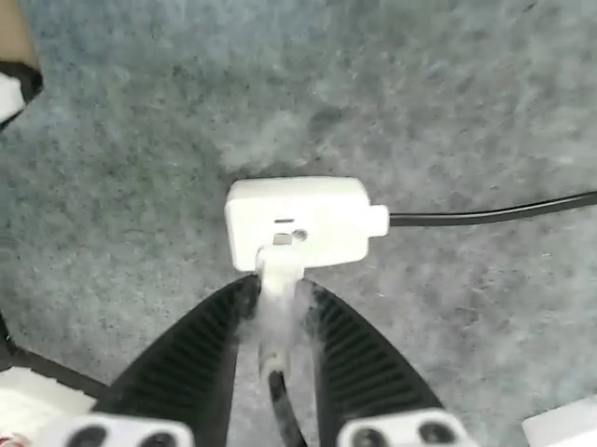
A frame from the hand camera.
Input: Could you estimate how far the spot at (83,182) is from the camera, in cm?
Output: 16.2
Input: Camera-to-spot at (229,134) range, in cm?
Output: 14.9
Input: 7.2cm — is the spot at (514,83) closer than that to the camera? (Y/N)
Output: N.
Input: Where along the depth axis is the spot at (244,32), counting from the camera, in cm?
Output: 13.2
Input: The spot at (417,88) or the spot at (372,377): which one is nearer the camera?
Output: spot at (372,377)
